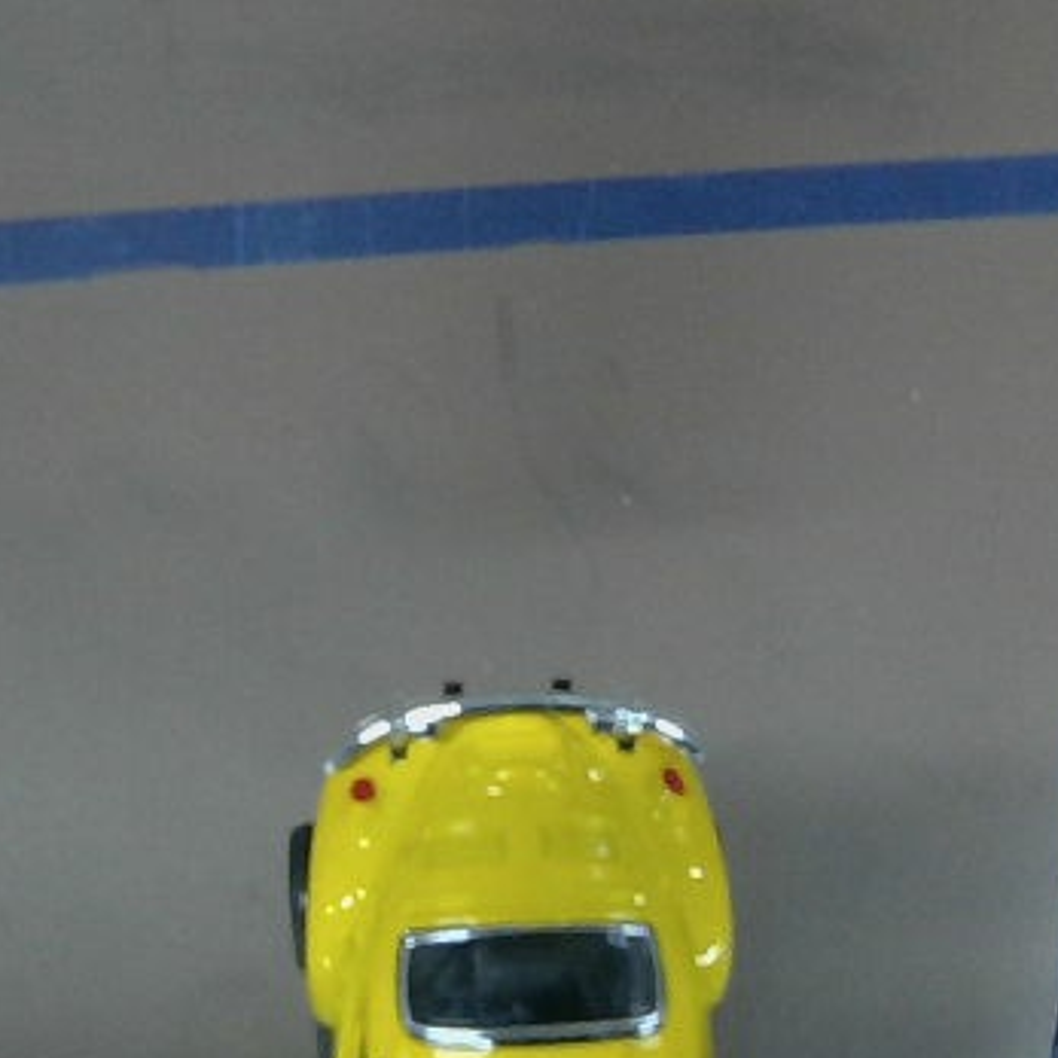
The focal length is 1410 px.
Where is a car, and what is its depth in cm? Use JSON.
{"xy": [513, 913], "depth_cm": 14.1}
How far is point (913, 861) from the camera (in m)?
0.29
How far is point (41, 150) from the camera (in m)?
0.23
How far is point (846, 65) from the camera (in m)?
0.23
